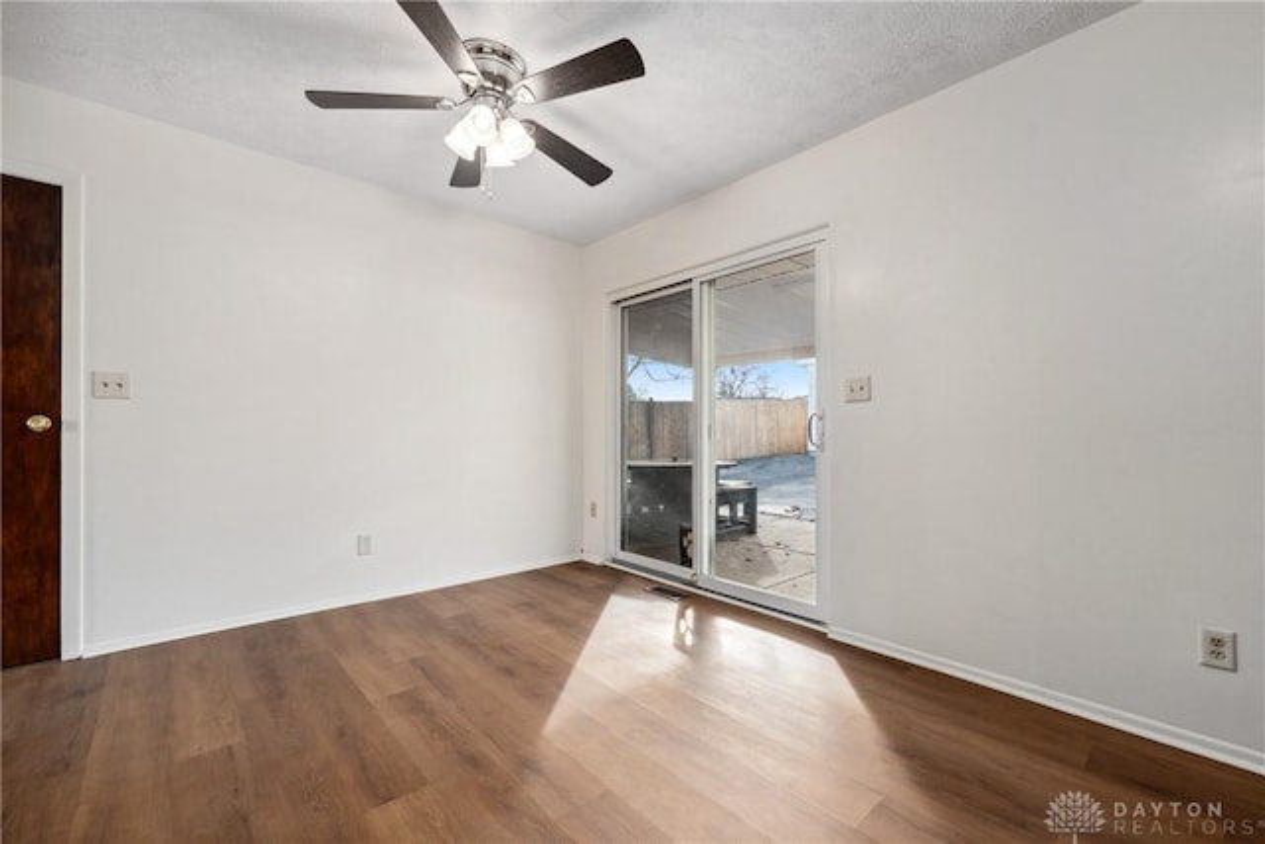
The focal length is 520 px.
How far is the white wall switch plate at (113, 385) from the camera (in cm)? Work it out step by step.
Edge pixels: (91, 385), (131, 385)
Real size ≈ 18.3 cm
Size in pixels = 131 - 91 = 40 px
Distance from the camera = focal length * real size / size in pixels = 520 * 18.3 / 40 = 237.9 cm
